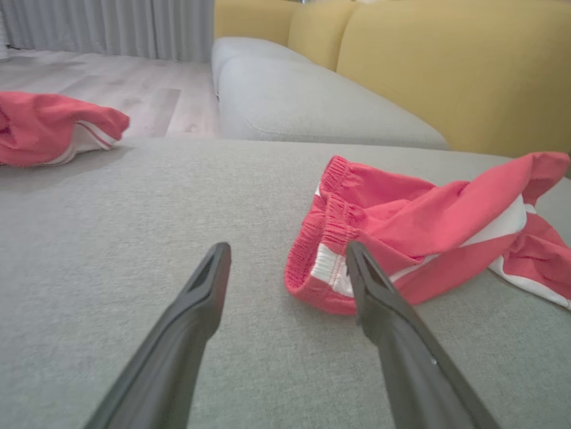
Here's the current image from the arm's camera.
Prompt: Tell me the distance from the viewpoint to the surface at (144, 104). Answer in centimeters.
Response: Maybe 178.2 cm.

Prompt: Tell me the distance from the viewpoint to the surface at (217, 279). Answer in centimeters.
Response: Maybe 8.9 cm.

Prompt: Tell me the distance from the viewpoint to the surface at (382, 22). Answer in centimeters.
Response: Maybe 117.8 cm.

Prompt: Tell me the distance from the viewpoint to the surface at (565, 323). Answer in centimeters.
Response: Maybe 21.9 cm.

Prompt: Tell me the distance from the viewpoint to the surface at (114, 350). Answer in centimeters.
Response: Maybe 15.9 cm.

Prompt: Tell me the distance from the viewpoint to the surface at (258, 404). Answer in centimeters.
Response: Maybe 15.0 cm.

